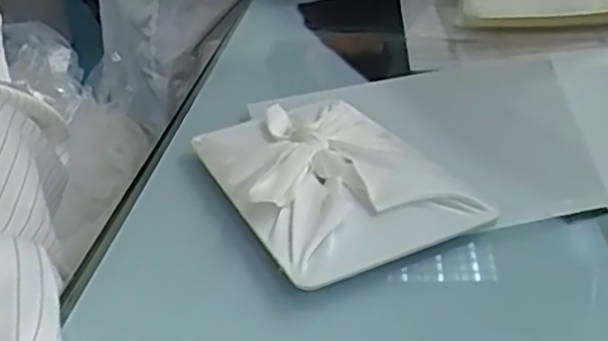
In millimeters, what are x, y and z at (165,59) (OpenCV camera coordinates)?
(-203, -162, 992)

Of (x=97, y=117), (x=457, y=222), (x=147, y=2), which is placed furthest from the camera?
(x=147, y=2)

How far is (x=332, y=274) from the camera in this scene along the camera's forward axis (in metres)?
0.196

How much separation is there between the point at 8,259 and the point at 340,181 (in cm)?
11.4

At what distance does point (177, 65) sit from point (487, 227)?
82.4cm

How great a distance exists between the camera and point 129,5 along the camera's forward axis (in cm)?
100.4

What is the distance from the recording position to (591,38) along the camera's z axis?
33.5 cm

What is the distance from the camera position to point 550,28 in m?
0.345

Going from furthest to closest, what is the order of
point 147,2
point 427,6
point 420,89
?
point 147,2
point 427,6
point 420,89

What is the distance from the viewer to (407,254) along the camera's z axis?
0.204 m

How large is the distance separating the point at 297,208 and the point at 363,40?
0.927 ft

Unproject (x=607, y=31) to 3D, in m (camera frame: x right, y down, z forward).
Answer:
(0.146, -0.067, 0.335)

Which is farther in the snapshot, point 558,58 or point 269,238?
point 558,58

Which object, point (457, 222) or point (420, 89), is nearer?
point (457, 222)

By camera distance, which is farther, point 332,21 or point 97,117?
point 97,117

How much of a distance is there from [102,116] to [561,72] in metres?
0.622

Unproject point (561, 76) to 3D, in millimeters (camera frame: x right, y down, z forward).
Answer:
(114, -42, 308)

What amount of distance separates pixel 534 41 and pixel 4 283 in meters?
0.284

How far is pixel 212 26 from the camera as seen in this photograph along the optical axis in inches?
37.23

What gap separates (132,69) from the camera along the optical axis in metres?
1.032

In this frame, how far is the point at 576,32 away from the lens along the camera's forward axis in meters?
0.337

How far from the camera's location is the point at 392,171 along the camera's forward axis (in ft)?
0.766

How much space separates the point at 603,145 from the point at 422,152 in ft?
0.403
